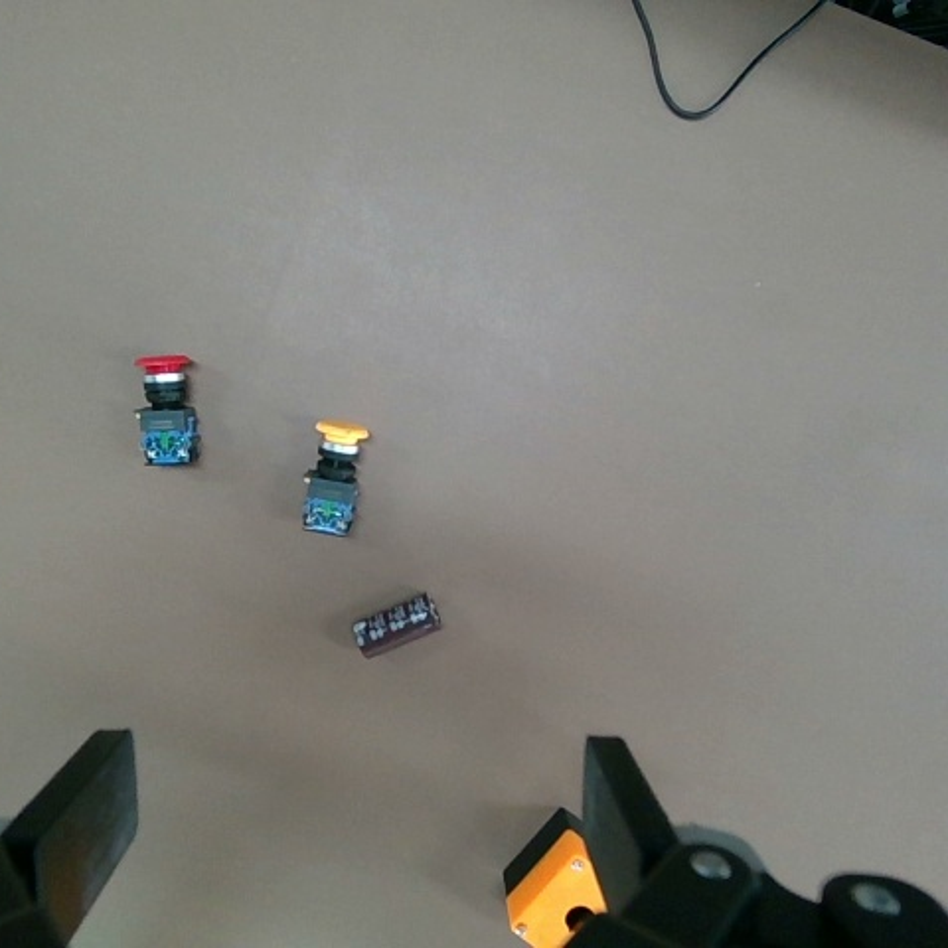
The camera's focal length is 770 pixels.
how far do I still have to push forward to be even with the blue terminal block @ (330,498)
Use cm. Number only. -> 39.2
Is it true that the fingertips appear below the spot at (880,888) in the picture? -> no
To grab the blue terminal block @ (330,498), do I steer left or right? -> left
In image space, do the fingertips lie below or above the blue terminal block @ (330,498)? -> below
